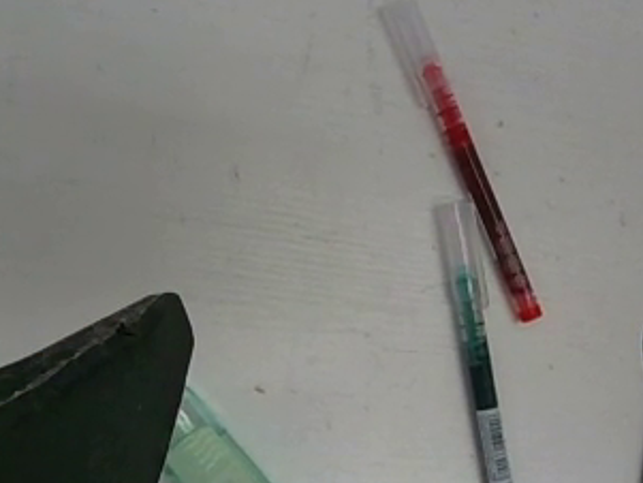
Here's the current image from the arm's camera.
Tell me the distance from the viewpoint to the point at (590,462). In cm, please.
33.8 cm
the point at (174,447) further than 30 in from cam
Nope
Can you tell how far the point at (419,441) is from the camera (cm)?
32.6 cm
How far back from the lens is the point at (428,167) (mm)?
340 mm
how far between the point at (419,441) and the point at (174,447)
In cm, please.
9.2 cm
